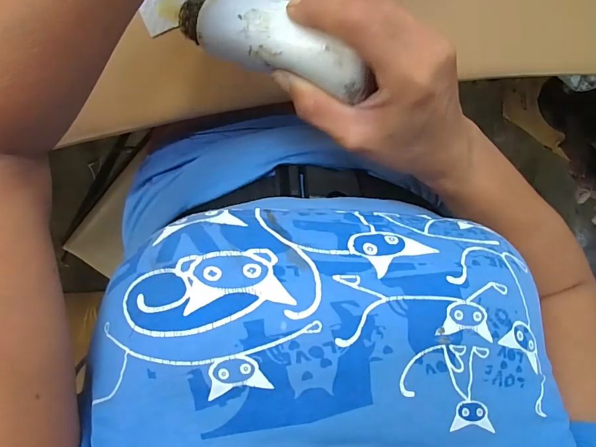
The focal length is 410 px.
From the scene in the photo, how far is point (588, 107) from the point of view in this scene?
26.81 inches

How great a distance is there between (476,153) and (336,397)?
148 mm

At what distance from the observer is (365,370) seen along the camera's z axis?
6.18 inches

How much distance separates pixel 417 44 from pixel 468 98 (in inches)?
38.02

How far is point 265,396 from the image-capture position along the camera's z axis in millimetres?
148

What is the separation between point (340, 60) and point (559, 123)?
0.827m

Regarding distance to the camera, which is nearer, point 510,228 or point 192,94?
point 510,228

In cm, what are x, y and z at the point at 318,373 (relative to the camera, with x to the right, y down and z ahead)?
(0.9, 6.0, 15.4)

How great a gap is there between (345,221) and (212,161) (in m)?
0.123

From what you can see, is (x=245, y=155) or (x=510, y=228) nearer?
(x=510, y=228)

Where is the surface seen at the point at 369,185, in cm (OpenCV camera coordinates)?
(4.4, -2.3, 24.7)

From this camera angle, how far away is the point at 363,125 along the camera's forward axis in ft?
0.595

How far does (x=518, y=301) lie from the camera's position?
0.182 meters

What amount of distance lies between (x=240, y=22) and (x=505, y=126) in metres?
1.144

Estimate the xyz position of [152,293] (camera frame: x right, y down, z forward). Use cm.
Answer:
(-6.1, 3.0, 16.4)

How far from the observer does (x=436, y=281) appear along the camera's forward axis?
0.175 metres

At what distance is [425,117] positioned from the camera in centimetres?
16.7

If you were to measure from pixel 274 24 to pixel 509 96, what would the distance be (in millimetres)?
1100

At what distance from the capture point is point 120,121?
0.259 metres

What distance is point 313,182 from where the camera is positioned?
23.8 centimetres

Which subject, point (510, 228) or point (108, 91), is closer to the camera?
point (510, 228)
